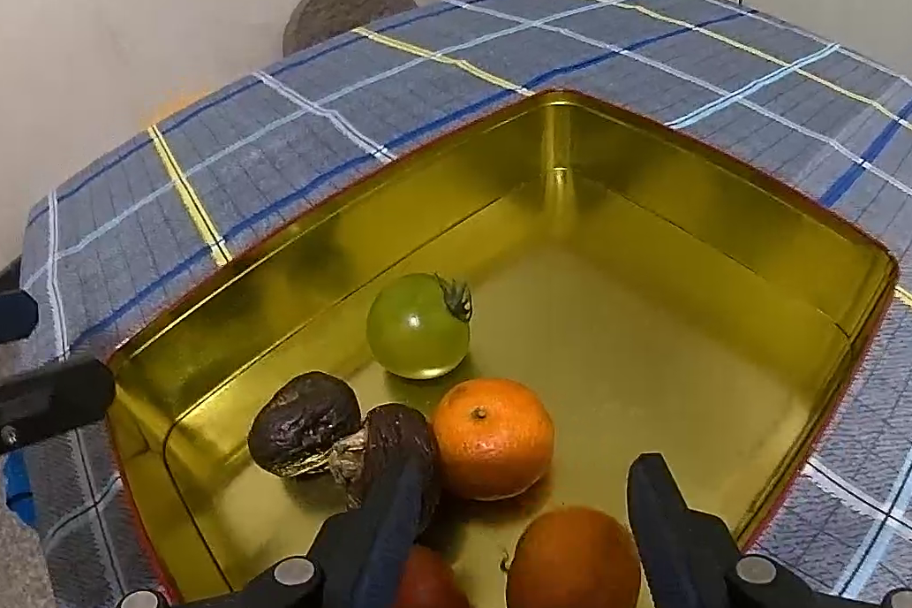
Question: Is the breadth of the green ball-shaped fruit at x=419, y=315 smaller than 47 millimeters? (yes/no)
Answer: yes

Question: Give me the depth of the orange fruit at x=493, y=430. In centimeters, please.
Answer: 15.0 centimeters

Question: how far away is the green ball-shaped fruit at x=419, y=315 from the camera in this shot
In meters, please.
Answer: 0.176 meters

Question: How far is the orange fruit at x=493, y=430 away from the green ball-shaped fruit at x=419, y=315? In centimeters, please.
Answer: 4.9 centimeters

